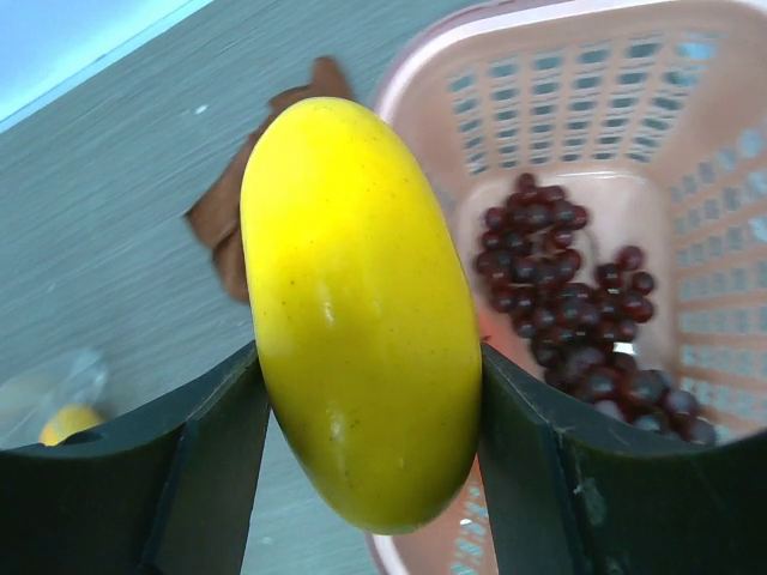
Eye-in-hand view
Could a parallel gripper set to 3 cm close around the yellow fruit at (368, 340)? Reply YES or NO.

NO

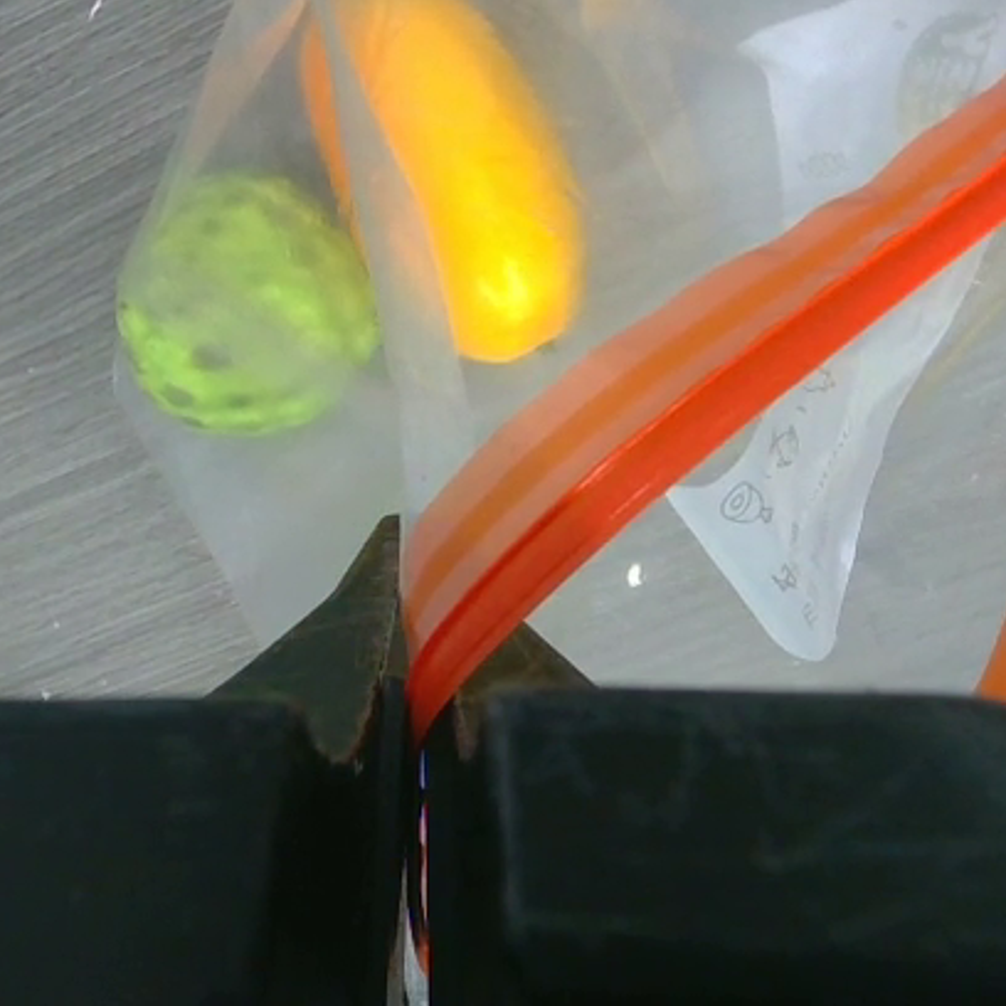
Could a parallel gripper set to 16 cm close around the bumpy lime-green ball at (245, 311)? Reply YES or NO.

YES

